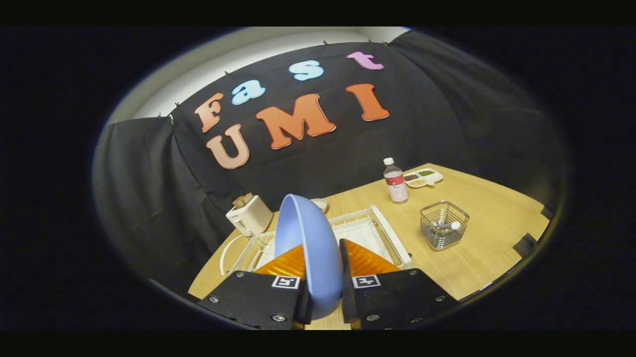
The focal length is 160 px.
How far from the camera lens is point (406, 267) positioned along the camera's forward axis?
187 millimetres

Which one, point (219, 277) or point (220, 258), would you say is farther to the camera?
point (220, 258)

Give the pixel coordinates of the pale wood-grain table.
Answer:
(477,258)

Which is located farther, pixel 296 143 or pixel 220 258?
pixel 296 143

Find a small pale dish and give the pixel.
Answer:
[320,204]

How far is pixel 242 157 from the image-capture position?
2.581ft

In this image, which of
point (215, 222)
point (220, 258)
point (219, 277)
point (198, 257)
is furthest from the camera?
point (215, 222)

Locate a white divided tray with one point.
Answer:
(423,177)

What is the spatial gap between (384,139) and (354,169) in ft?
0.764

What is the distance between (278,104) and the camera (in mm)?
690

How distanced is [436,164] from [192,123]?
151.5cm

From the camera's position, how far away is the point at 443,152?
28.69 inches

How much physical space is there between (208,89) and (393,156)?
47.02 inches

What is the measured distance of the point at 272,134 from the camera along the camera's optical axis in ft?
2.441

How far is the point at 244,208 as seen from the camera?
59.1 centimetres

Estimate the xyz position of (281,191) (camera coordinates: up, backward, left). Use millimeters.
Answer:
(-37, -844, 212)

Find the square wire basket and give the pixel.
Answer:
[443, 224]

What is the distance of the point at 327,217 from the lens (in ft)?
1.904

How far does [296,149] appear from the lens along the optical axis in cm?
76.7

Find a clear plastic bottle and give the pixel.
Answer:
[395,181]

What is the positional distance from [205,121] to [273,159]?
0.542m

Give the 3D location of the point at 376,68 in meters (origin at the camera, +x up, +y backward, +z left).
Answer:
(0.705, -0.597, -0.288)
